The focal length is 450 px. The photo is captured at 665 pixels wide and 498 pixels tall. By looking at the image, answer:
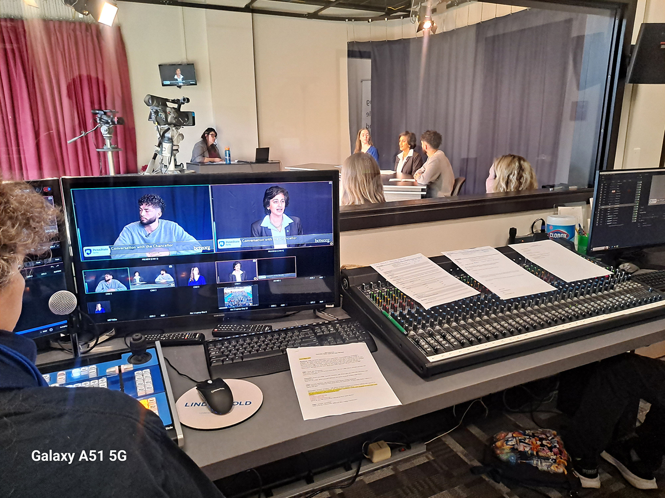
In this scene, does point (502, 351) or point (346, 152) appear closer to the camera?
point (502, 351)

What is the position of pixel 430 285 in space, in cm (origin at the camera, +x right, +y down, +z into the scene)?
(27, 10, 124)

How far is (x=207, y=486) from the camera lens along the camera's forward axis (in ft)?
1.89

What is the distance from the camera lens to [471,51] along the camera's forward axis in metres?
3.81

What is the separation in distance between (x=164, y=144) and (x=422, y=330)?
4.10ft

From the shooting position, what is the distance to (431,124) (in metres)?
4.21

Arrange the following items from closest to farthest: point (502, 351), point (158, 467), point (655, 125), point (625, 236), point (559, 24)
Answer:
1. point (158, 467)
2. point (502, 351)
3. point (625, 236)
4. point (655, 125)
5. point (559, 24)

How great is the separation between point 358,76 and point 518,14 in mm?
1437

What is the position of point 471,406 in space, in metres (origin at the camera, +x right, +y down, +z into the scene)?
(0.60, 0.69, 1.95)

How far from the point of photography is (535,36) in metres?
3.12

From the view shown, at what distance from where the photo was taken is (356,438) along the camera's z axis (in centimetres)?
171

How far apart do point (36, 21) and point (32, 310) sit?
2922 mm

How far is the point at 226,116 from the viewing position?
15.2 ft

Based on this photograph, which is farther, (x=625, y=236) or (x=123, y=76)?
(x=123, y=76)

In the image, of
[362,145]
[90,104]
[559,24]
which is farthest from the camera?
[362,145]

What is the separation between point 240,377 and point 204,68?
416 centimetres

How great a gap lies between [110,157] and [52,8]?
2033 millimetres

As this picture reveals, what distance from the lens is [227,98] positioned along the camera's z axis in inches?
180

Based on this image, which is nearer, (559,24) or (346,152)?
(559,24)

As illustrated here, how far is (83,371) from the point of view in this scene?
0.89m

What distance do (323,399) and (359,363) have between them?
150 millimetres

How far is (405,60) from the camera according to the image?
4.05 metres

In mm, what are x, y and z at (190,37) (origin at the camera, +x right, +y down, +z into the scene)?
(-1333, -1990, 4227)
